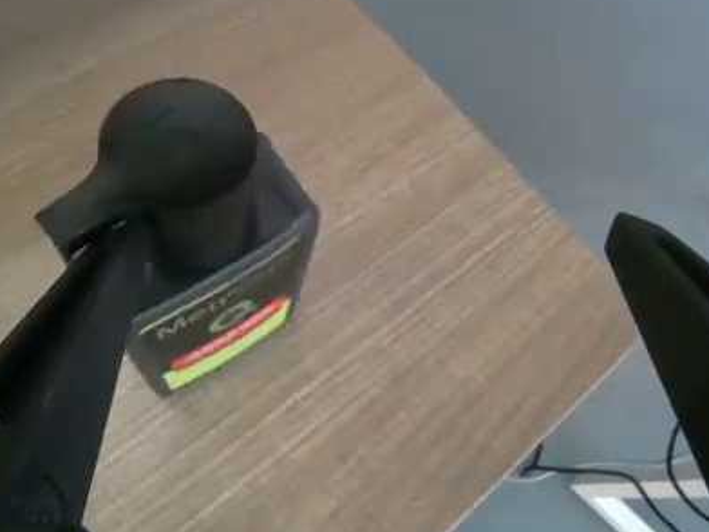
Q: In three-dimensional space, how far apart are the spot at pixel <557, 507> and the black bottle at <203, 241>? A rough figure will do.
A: 1272 mm
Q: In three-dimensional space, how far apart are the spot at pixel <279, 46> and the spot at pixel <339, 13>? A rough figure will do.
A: 41 mm
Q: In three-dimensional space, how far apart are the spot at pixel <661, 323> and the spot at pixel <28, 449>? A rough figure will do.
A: 97 mm
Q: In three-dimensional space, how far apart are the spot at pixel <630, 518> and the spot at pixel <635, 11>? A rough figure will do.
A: 1522 mm
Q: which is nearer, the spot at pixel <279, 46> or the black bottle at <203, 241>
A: the black bottle at <203, 241>
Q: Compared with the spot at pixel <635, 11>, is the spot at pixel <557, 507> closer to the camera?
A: yes
